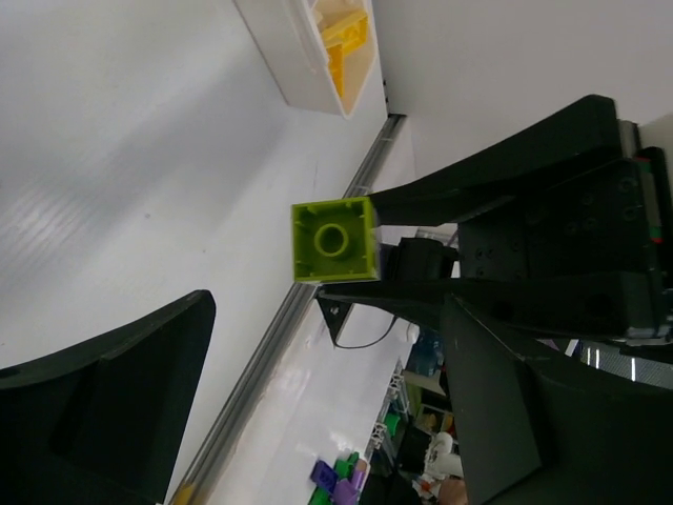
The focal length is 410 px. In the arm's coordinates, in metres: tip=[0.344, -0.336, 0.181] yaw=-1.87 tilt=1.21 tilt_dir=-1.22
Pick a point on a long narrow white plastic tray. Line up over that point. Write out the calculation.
Long narrow white plastic tray: pixel (284, 58)
Spot straight below the gripper: (48, 248)
Offset right in the image ≈ 0.193 m
Offset up in the image ≈ 0.120 m
Image right, in the arm's axes = (cos(yaw), sin(yaw)) = (cos(-1.87), sin(-1.87)) = (-0.295, -0.956)
Image up, in the arm's axes = (-sin(yaw), cos(yaw)) = (0.956, -0.295)
Move = offset right * image right + offset up * image up = 0.193 * (-0.295, -0.956) + 0.120 * (0.956, -0.295) = (0.058, -0.220) m
Target = tip + move = (0.344, -0.336) + (0.058, -0.220) = (0.402, -0.556) m
Distance to move = sqrt(0.058^2 + (-0.220)^2) = 0.228 m
Lined up before the move (within 0.02 m)? 0.228 >= 0.02, so no
